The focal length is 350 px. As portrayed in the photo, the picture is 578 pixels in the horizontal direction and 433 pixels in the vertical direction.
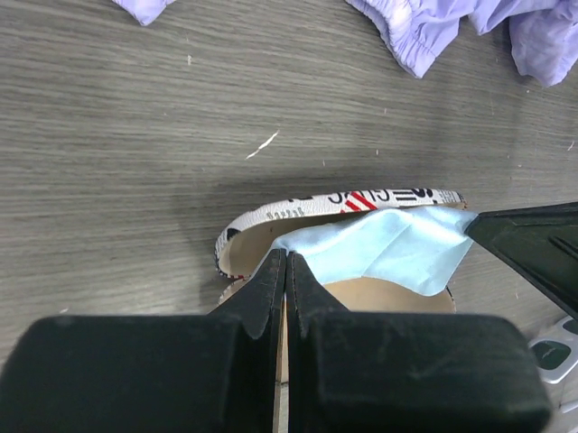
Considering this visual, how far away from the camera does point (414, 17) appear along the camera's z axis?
0.200 meters

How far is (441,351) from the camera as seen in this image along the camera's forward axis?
1.27 inches

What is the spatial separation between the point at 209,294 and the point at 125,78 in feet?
0.382

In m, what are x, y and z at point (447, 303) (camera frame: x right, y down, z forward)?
(0.105, 0.057, 0.234)

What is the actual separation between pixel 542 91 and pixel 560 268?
0.710ft

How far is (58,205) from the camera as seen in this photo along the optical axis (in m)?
0.154

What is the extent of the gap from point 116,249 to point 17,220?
4.1 centimetres

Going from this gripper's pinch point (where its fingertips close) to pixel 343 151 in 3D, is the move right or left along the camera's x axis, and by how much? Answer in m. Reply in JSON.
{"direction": "right", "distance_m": 0.036}

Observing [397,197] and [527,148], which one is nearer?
[397,197]

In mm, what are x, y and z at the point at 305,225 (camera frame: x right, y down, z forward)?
(8, 4, 172)

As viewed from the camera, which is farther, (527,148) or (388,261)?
(527,148)

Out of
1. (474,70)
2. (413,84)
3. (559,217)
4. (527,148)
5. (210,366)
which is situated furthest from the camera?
(527,148)

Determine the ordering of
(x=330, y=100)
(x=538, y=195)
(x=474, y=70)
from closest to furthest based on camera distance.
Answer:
(x=330, y=100) < (x=474, y=70) < (x=538, y=195)

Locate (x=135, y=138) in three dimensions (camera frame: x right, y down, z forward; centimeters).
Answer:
(-7.2, -3.7, 16.4)

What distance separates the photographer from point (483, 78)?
27.2 centimetres

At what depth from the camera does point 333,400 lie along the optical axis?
0.030 m

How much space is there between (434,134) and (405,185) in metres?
0.045

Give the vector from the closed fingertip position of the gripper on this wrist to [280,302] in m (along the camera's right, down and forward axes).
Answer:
(0.000, 0.005, -0.058)

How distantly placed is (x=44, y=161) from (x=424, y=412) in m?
0.171

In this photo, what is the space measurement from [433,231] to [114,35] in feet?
0.588

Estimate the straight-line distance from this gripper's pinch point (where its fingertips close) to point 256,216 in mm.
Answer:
21

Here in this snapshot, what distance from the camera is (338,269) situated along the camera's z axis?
0.181m

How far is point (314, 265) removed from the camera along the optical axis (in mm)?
167

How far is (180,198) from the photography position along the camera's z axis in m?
0.179

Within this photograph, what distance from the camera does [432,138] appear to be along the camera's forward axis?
0.257m

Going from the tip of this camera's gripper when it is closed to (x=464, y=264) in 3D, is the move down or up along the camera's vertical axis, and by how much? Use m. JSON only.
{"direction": "down", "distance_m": 0.024}

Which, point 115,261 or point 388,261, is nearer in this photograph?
point 115,261
